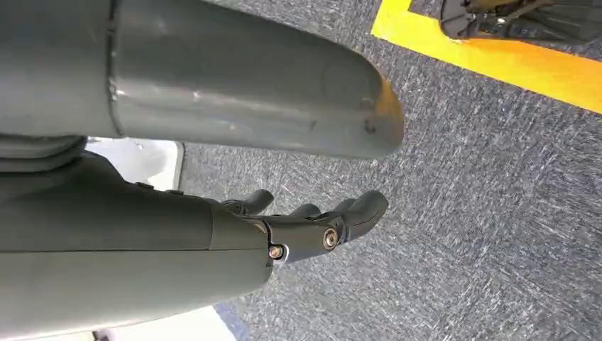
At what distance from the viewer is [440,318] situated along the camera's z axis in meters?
0.651

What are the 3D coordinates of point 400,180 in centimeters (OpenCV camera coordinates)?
(21.3, 1.6, 66.4)

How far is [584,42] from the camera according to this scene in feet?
1.405

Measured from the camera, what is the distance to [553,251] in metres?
0.503

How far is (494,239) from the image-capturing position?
0.558m

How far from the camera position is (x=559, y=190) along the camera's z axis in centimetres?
48.4

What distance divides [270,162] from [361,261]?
38.6cm

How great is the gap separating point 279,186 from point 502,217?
1.869 ft

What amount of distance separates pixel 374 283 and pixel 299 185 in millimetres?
320

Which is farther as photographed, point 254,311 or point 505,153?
point 254,311

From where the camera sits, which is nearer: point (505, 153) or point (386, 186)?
point (505, 153)

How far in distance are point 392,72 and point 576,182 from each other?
1.205ft

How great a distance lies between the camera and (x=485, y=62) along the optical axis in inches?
20.66

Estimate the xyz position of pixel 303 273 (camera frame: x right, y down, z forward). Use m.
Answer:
(0.006, 0.300, 0.909)

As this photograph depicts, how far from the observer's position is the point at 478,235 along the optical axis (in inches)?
22.64

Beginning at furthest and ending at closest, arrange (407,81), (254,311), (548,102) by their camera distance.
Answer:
(254,311)
(407,81)
(548,102)

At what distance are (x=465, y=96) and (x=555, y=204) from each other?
230mm

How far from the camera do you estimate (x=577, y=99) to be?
1.489 ft

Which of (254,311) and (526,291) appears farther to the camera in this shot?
(254,311)

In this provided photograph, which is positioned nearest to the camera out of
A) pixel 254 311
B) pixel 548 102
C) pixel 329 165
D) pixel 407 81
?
pixel 548 102

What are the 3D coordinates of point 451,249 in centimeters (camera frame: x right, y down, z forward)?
(30.1, 15.5, 61.4)

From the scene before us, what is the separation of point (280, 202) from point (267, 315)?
1.417 feet

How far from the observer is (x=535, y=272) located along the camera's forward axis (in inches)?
20.61
